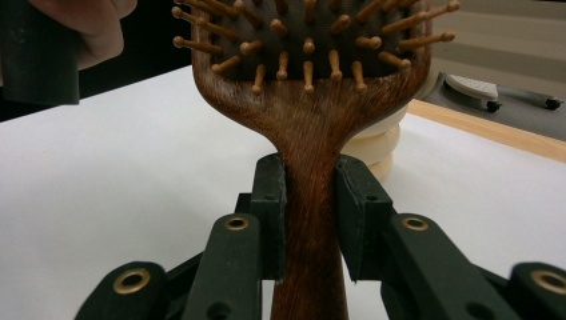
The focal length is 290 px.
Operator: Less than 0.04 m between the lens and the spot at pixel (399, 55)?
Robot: No
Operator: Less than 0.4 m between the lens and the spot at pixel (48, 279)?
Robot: Yes
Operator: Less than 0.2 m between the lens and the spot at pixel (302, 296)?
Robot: Yes
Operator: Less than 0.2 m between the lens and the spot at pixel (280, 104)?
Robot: Yes
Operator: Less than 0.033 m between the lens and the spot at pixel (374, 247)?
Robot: No
